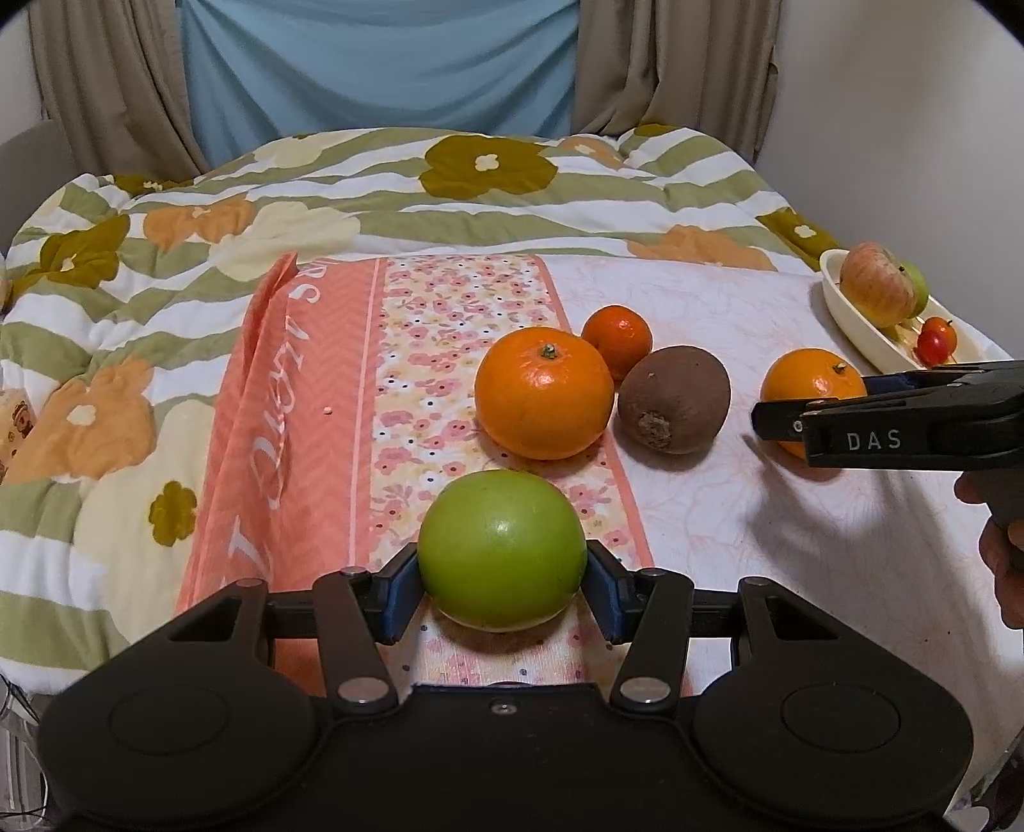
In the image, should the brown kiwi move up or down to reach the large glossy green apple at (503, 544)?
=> down
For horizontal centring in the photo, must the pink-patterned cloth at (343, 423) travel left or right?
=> right
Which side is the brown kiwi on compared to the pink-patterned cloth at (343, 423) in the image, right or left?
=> right
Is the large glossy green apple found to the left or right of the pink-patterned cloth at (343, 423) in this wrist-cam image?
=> right
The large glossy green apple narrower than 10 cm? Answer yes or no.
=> yes
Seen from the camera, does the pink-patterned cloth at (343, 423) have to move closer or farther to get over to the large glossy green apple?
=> closer
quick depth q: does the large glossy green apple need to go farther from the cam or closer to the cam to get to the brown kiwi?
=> farther
